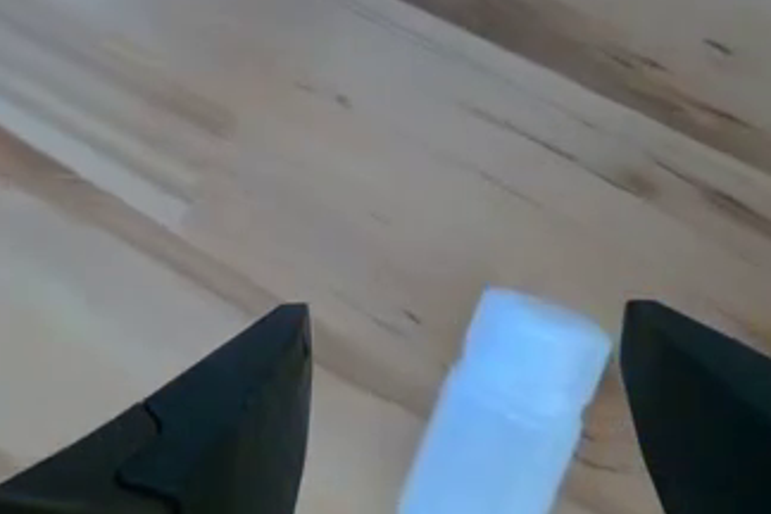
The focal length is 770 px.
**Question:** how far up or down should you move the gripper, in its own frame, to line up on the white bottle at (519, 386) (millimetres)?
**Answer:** down by 49

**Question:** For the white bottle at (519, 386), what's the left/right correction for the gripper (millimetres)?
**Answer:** right by 17

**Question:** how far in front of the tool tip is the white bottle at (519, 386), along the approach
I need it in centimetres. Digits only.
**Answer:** 6.0

